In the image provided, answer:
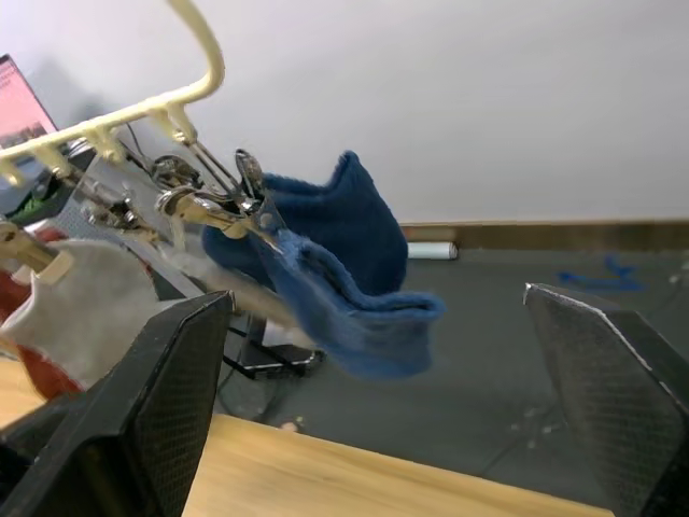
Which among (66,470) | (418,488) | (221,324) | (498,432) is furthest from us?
(498,432)

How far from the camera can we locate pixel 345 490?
1.000 ft

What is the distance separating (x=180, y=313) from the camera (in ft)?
0.266

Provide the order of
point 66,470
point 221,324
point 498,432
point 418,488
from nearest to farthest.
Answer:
point 66,470 → point 221,324 → point 418,488 → point 498,432

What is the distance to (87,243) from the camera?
0.262 meters

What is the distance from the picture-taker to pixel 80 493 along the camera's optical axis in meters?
0.057

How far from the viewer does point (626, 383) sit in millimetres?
69

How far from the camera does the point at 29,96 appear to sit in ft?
3.639

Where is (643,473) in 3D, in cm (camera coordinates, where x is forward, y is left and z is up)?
(6.5, -4.7, -3.4)

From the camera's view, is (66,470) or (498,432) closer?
(66,470)

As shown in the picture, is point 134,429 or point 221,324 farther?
point 221,324

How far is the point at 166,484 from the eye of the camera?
0.226 ft

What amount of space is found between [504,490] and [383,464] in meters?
0.083

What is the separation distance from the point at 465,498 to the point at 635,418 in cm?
24.6

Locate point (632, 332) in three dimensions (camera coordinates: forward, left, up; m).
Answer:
(0.072, -0.049, -0.013)

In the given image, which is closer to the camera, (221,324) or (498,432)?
(221,324)

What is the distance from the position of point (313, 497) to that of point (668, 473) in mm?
298

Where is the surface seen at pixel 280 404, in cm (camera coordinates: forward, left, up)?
(108.5, 17.0, -38.2)

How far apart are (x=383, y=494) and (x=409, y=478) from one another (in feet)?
0.070

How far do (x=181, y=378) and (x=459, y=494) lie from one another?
0.869 feet

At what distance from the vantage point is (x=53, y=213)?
948 millimetres

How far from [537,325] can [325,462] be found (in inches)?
10.66

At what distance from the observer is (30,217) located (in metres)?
0.979
